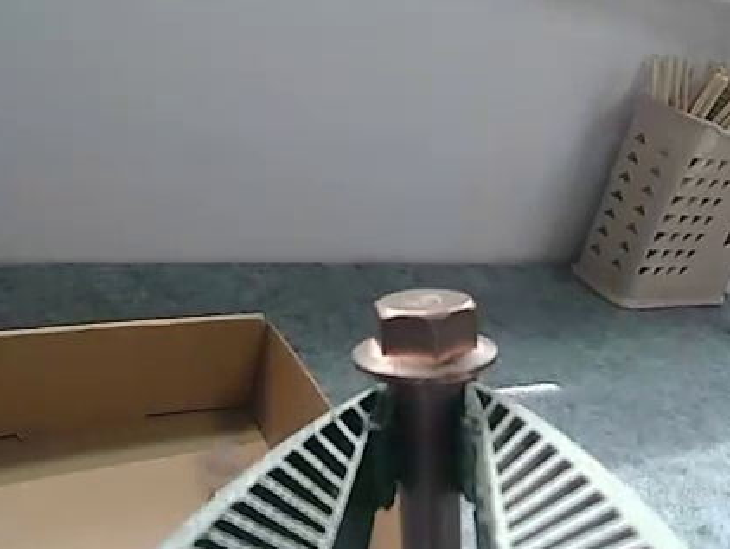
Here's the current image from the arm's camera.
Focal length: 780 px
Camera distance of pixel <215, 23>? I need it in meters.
0.422 meters.
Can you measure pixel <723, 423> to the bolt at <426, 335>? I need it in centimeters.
44.7 centimeters.
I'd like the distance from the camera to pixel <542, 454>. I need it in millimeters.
101 millimeters.
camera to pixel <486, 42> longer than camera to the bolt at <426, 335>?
Yes.
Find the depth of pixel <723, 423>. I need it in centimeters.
49.2 centimeters.
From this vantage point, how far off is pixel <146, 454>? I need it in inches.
13.3 inches.
